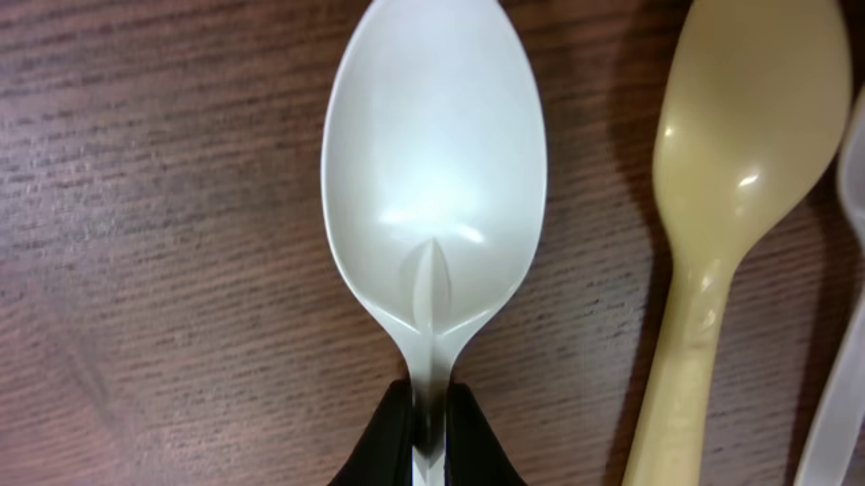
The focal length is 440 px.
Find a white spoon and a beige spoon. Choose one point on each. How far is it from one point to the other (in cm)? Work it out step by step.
White spoon: pixel (433, 177), depth ≈ 7.6 cm
Beige spoon: pixel (742, 162), depth ≈ 7.7 cm
Offset in the image plane ≈ 5.5 cm
Depth offset = 7.7 − 7.6 = 0.1 cm
Straight-line distance = √(offset in the image plane² + depth offset²) = √(5.5² + 0.1²) = 5.5 cm
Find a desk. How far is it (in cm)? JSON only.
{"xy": [150, 243], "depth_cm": 8.4}
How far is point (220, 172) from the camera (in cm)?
8.0
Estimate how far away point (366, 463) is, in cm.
6.0
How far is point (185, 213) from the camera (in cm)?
8.2
